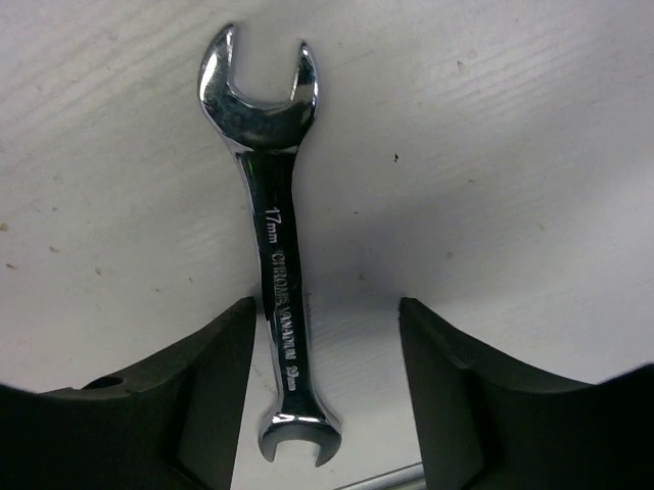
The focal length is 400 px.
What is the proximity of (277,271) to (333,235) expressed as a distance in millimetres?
23

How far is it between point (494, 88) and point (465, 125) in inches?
0.51

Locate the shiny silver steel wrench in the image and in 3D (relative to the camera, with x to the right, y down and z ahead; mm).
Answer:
(277,246), at (-18, 0, 136)

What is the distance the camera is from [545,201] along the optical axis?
5.37 inches

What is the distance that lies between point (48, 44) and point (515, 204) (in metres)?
0.149

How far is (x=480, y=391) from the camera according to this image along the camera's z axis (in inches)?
2.78

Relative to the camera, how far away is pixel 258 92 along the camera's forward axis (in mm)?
117

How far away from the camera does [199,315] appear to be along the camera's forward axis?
0.153m

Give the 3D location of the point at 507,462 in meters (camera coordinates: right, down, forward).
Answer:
(0.028, 0.034, 0.063)

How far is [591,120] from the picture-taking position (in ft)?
0.408

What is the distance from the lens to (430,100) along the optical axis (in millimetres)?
120

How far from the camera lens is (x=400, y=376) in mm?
171

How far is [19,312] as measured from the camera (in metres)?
0.149

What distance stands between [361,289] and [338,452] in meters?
0.095

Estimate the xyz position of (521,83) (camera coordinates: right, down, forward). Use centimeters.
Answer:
(5.7, -4.9, 11.9)

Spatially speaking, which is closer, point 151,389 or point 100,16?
point 151,389

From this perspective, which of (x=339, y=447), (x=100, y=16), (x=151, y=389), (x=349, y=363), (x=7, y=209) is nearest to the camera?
(x=151, y=389)

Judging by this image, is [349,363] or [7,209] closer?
[7,209]
